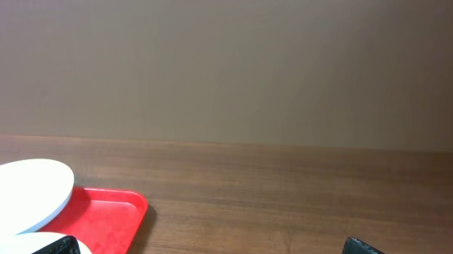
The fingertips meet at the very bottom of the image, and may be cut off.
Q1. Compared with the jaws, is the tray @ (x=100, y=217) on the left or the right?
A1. Hmm, left.

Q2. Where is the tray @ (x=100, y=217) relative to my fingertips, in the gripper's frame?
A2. The gripper should go 15.9 cm to the left, 17.7 cm down and 23.9 cm forward.

